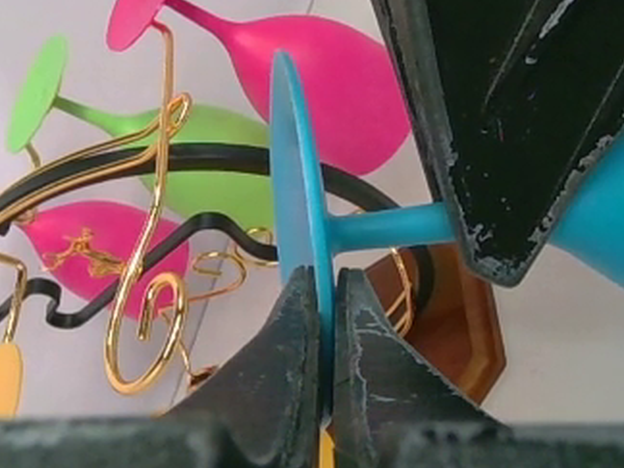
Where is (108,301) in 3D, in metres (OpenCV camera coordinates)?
(-0.118, 0.039, 0.446)

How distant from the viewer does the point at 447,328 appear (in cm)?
48.3

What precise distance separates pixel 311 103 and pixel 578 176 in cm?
28.9

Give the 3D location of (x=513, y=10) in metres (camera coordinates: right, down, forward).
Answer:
(0.033, -0.037, 0.121)

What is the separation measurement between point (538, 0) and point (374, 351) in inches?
2.54

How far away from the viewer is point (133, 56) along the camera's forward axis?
73.4cm

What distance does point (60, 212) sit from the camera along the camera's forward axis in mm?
544

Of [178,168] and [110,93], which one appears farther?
[110,93]

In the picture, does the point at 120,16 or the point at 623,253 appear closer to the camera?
the point at 623,253

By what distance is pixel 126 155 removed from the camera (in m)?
0.33

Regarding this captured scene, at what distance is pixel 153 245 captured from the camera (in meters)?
0.41

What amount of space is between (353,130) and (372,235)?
28.8 cm

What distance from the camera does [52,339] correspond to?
72.1cm

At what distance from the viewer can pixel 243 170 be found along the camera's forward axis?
0.35 meters

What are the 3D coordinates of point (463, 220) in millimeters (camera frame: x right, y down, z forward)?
(29, -3, 142)

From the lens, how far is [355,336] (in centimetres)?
10.5

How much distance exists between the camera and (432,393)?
3.37 inches

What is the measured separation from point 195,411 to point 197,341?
0.69 metres

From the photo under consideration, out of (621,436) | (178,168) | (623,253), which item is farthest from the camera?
(178,168)

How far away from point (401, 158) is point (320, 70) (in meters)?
0.20

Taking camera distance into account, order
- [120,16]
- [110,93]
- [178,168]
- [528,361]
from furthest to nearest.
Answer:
1. [110,93]
2. [528,361]
3. [120,16]
4. [178,168]

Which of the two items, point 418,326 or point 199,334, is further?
point 199,334

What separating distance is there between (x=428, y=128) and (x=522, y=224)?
0.03 meters
